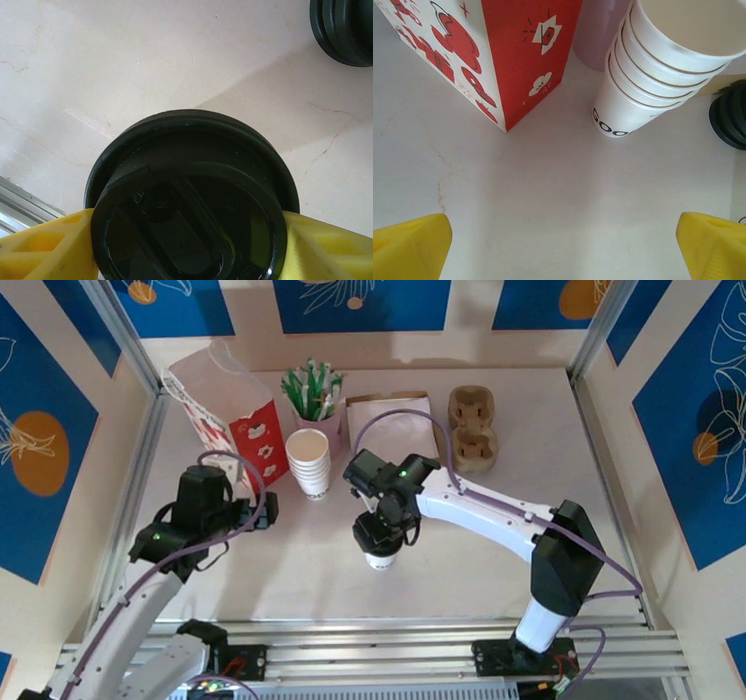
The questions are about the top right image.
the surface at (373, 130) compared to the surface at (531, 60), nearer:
The surface at (531, 60).
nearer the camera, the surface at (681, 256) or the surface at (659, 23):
The surface at (659, 23).
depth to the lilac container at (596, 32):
28.8 cm.
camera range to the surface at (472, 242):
24.8 cm.
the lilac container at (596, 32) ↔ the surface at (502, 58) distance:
16.6 cm.
